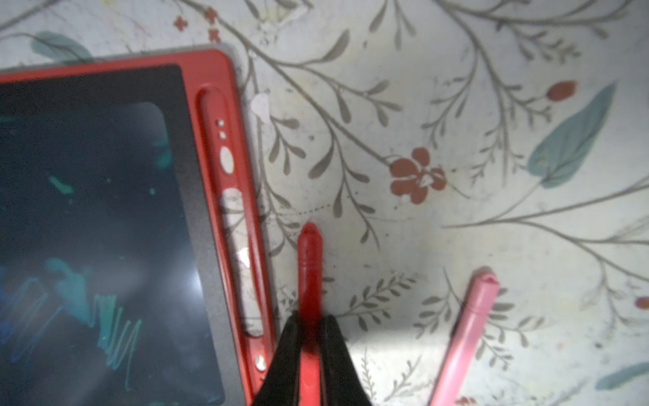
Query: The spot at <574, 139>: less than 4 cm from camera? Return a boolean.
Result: false
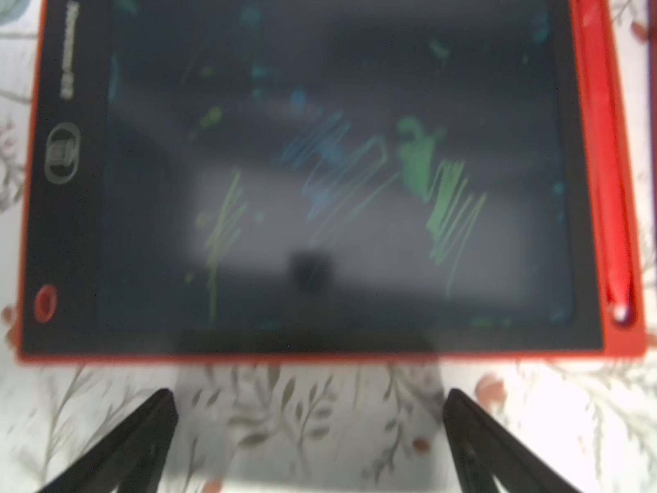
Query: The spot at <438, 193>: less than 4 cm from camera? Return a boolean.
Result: false
